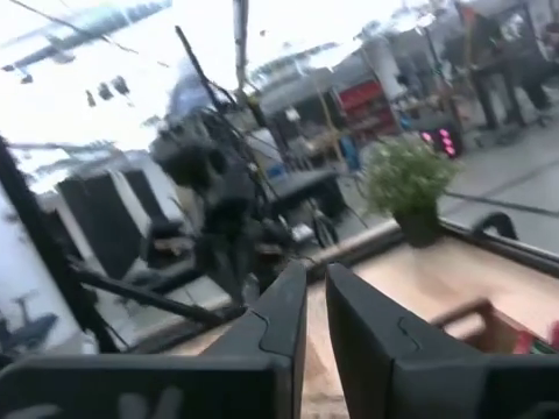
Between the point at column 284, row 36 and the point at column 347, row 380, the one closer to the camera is the point at column 347, row 380.
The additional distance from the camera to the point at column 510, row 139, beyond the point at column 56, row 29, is 0.61 meters.
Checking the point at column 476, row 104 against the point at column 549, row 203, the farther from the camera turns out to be the point at column 476, row 104.
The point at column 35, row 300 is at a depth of 3.61 meters.
